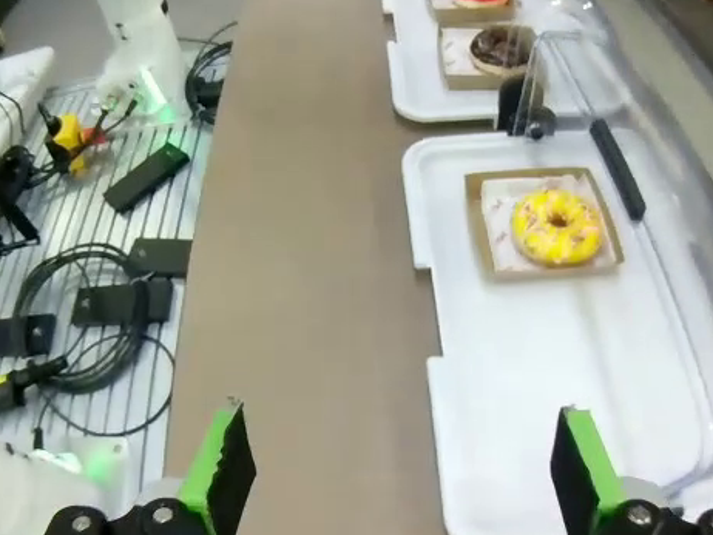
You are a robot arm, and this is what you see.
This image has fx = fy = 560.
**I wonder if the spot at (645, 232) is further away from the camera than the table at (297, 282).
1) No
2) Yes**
1

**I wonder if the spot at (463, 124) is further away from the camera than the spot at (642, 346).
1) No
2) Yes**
2

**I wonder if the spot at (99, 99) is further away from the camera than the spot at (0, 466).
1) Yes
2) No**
1

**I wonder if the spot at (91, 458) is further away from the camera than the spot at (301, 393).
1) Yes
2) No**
1

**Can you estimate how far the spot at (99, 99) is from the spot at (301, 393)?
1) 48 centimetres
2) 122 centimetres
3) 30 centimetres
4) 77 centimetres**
4

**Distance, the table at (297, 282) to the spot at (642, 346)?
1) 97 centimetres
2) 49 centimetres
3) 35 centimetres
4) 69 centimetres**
3

